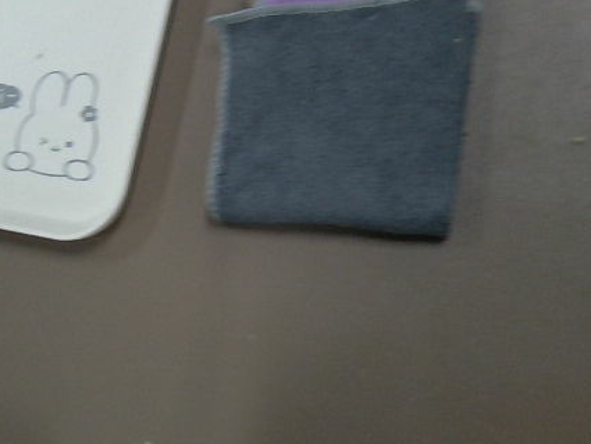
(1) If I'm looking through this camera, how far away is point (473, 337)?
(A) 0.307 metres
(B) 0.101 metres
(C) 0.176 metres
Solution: A
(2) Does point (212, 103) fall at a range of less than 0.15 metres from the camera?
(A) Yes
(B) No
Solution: B
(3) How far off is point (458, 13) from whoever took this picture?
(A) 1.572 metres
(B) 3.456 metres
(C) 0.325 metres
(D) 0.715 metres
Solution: C
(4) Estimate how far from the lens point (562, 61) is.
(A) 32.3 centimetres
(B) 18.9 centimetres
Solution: A
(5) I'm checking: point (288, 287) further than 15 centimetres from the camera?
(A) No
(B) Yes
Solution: B
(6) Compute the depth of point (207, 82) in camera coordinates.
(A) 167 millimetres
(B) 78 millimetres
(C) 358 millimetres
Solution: C
